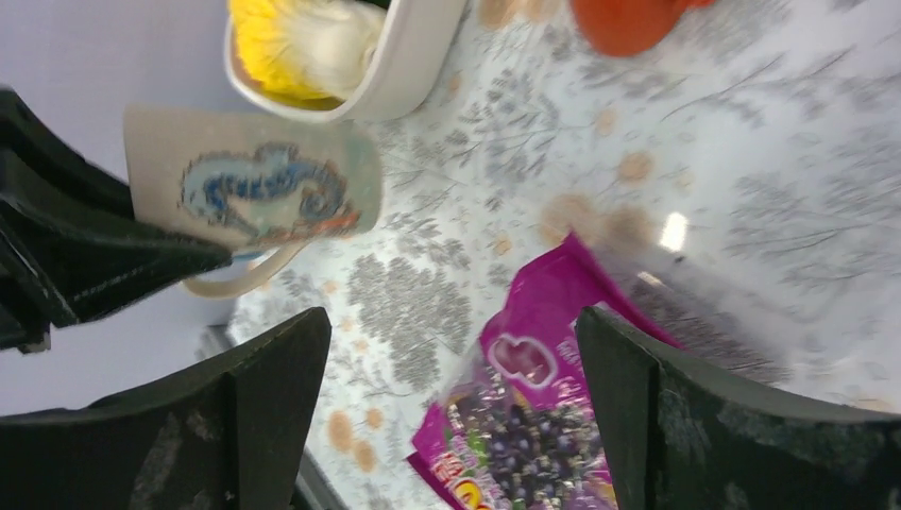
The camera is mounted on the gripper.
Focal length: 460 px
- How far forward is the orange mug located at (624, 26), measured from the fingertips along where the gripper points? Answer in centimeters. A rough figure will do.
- 18 centimeters
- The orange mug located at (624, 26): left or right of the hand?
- right
